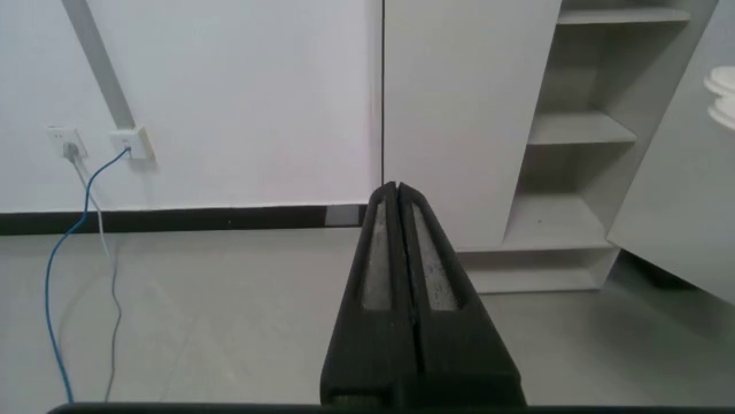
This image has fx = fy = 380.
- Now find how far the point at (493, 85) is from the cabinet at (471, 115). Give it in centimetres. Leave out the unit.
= 5.0
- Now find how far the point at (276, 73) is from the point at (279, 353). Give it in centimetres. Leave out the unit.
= 54.2
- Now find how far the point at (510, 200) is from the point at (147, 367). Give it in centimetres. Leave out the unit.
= 71.2
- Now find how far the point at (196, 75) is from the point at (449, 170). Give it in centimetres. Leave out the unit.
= 53.2
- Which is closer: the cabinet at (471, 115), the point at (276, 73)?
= cabinet at (471, 115)
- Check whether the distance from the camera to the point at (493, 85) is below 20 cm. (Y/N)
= N
